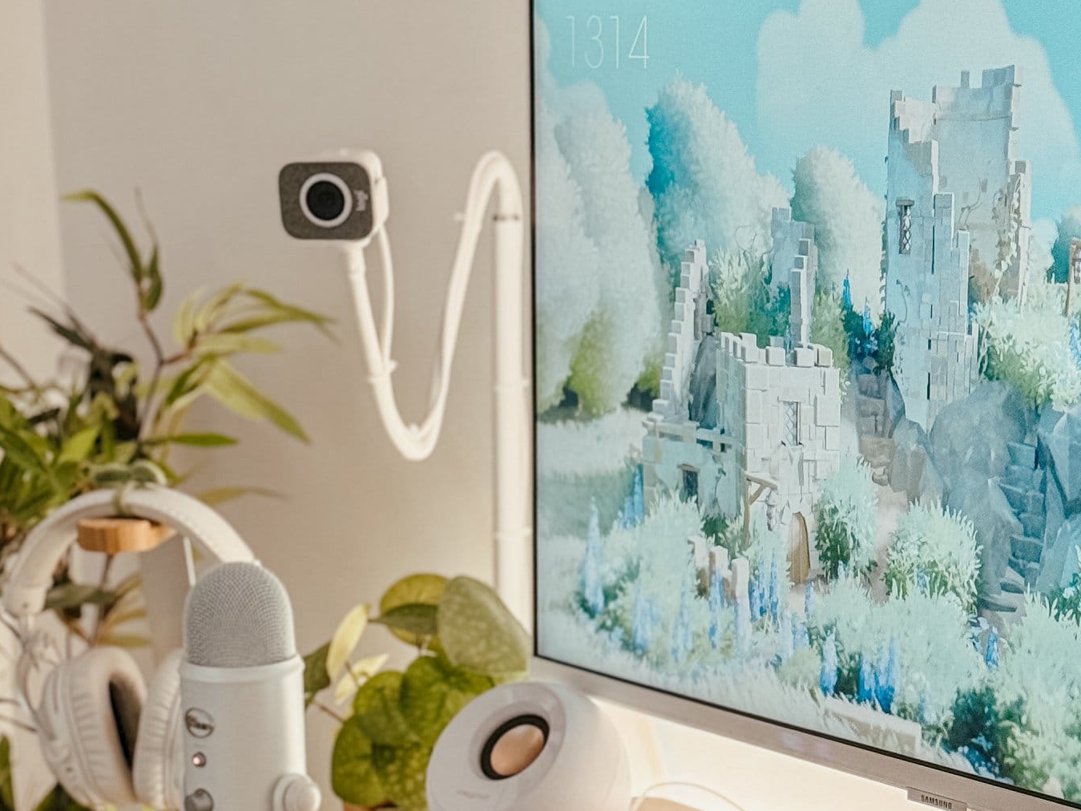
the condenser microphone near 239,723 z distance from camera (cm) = 178.4
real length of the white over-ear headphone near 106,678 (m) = 0.194
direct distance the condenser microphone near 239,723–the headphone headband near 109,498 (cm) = 23.2
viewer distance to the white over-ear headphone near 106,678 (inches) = 74.8
